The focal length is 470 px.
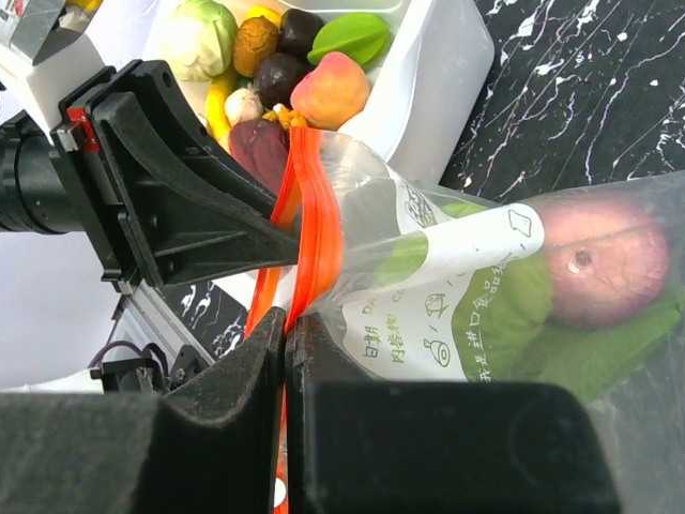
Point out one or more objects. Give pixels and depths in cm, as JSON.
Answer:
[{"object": "reddish-purple round vegetable", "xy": [598, 257], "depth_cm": 28.1}]

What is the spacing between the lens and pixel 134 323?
73.3 centimetres

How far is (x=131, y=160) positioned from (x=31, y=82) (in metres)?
0.05

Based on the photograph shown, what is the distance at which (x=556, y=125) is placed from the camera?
1.250 ft

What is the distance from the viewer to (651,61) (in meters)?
0.35

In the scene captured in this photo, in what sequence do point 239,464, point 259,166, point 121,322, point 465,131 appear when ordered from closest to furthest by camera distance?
point 239,464, point 465,131, point 259,166, point 121,322

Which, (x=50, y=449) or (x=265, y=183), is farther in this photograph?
(x=265, y=183)

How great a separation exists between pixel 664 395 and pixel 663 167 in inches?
5.98

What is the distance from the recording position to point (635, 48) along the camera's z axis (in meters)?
0.36

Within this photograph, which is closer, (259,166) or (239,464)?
(239,464)

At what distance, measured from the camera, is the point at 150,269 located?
233mm

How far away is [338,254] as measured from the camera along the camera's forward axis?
5.22 inches

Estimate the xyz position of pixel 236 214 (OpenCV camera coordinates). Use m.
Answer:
(-0.052, -0.021, 0.223)

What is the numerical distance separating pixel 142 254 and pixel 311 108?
29.0cm

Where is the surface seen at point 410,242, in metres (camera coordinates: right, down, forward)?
(0.024, -0.005, 0.166)

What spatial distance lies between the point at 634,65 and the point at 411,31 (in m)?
0.18

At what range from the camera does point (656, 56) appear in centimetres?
34.7

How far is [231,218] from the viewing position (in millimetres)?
225
